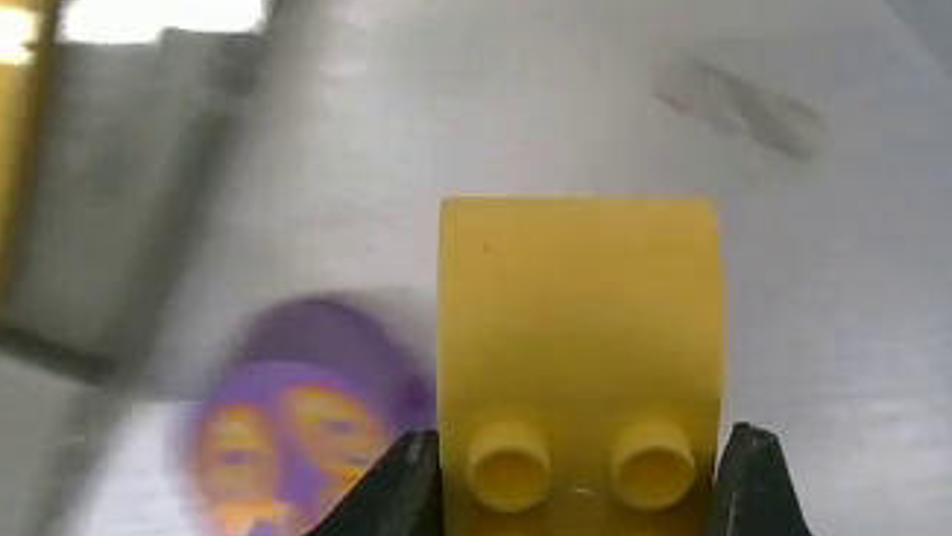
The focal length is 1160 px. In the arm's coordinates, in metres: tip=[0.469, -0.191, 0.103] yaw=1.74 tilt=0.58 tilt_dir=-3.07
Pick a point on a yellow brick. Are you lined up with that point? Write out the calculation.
Yellow brick: at (575, 306)
Going straight down, the gripper lands at: (506, 467)
Error right in the image ≈ 0.008 m
Error up in the image ≈ 0.026 m
Image right, in the arm's axes = (cos(yaw), sin(yaw)) = (cos(1.74), sin(1.74)) = (-0.168, 0.986)
Image up, in the arm's axes = (-sin(yaw), cos(yaw)) = (-0.986, -0.168)
Move = error right × image right + error up × image up = 0.008 × (-0.168, 0.986) + 0.026 × (-0.986, -0.168) = (-0.027, 0.004) m
New position = tip + move = (0.469, -0.191) + (-0.027, 0.004) = (0.442, -0.187) m
Distance to move = √((-0.027)² + 0.004²) = 0.027 m
Lined up (within 0.02 m)? 0.027 ≥ 0.02, so no
